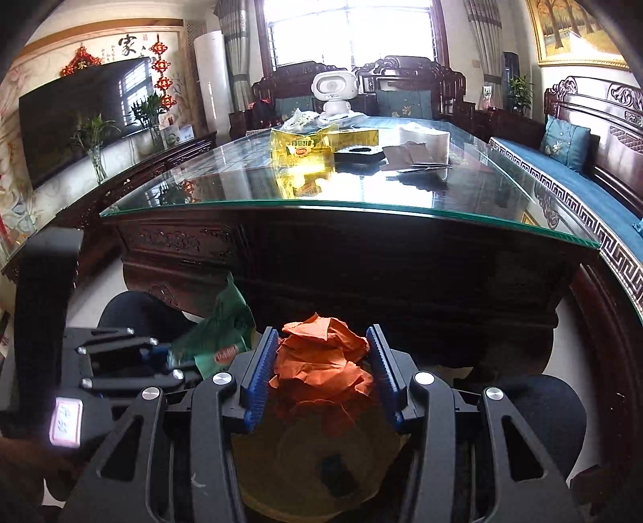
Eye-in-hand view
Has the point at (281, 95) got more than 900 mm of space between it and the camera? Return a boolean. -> true
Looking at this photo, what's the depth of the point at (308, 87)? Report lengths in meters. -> 2.022 m
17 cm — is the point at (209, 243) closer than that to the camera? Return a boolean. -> false
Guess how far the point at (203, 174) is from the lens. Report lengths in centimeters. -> 45.0 cm
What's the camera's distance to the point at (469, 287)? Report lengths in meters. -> 0.271 m
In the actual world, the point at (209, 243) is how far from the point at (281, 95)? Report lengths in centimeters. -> 254.5 cm
